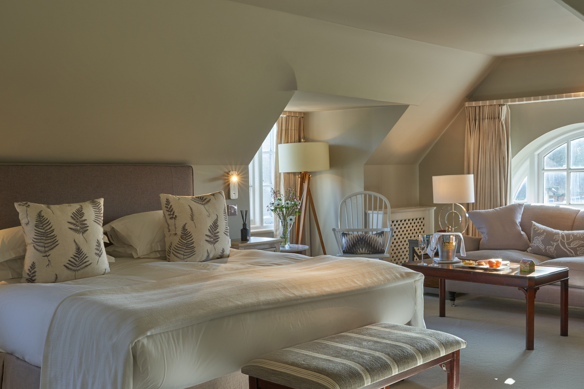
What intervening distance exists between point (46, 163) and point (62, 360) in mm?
1965

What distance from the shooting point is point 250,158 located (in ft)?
16.5

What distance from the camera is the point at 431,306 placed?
15.6 ft

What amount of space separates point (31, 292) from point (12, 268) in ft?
1.82

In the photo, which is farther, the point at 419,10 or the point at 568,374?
the point at 419,10

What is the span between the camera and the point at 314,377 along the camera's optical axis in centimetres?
187

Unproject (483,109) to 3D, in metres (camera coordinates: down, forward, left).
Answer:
(-1.01, 6.09, -2.27)

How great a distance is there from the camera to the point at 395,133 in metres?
5.85

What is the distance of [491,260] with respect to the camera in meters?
3.90

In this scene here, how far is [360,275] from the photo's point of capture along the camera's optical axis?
110 inches

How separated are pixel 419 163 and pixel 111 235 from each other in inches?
177

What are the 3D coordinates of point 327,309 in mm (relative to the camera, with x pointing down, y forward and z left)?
(564, 2516, -172)

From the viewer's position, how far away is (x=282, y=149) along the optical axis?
581 cm

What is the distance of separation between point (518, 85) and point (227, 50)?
377 cm

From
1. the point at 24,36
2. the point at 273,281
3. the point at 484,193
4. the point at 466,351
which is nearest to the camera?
the point at 273,281

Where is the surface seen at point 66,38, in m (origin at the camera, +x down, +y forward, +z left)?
(-0.94, 3.10, 1.36)

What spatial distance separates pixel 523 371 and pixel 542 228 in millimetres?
2014

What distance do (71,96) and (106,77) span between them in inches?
10.3

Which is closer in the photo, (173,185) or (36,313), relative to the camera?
(36,313)

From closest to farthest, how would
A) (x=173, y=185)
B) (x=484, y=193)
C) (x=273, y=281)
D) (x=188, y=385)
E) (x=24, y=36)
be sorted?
(x=188, y=385) < (x=273, y=281) < (x=24, y=36) < (x=173, y=185) < (x=484, y=193)

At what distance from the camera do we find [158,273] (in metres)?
2.90

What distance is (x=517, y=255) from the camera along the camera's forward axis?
4609mm

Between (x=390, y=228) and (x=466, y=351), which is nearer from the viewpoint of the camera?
(x=466, y=351)
